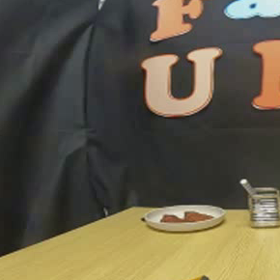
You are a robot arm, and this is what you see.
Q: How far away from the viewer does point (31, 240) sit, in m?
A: Looks like 1.023 m.
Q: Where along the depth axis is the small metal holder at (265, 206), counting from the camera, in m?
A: Roughly 0.633 m from the viewpoint.
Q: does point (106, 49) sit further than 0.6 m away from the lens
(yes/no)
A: yes
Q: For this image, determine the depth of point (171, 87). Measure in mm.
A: Close to 1035 mm.
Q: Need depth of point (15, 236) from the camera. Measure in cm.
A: Looks like 99.4 cm.
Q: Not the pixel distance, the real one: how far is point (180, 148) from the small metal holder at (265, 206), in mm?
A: Somewhere around 428 mm.
